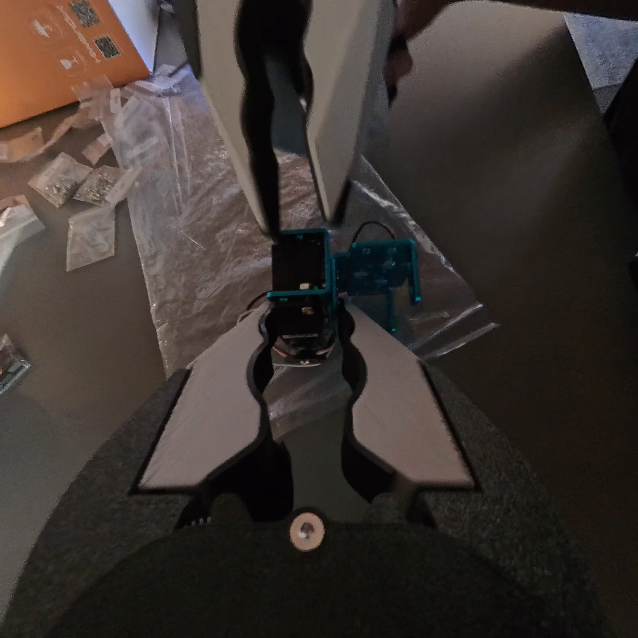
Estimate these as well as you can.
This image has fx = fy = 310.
The camera sees the spot at pixel (263,173) at a depth of 113 mm.
The black servo @ (296,268) has a depth from the camera of 124 mm.
In this image, the depth of the orange box @ (25,47) is roughly 282 mm.
Measured in 3D, the distance from the orange box @ (25,47) to the black servo @ (296,268) is 374 mm.
